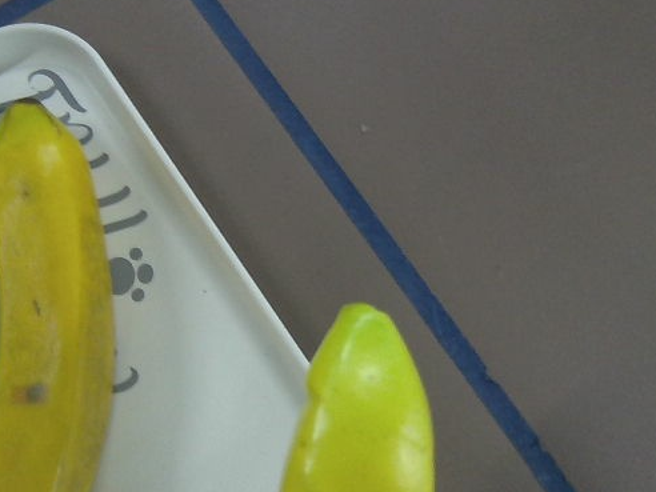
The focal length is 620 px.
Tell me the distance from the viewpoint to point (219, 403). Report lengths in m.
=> 0.233 m
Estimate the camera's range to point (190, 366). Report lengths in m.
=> 0.235 m
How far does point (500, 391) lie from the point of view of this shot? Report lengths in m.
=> 0.248 m
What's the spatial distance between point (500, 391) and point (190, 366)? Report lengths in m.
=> 0.121 m
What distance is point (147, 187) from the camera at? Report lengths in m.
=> 0.246 m
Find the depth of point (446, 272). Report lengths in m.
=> 0.256 m
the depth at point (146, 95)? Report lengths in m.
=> 0.256 m
